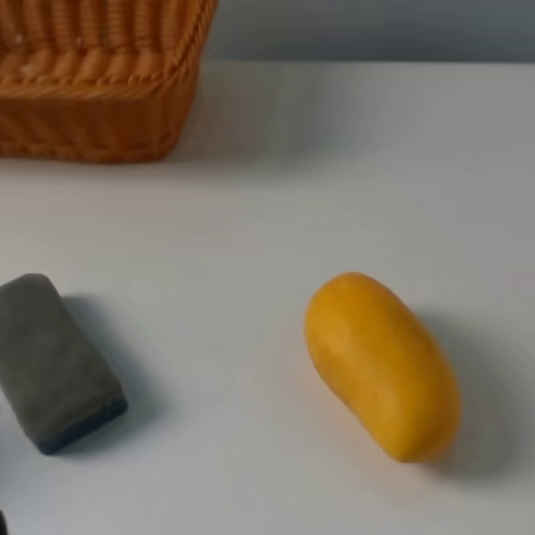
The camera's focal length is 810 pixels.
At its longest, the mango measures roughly 11 centimeters.
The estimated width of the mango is 6 centimeters.
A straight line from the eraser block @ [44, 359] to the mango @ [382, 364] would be 19 centimeters long.
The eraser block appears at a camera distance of 44 centimeters.
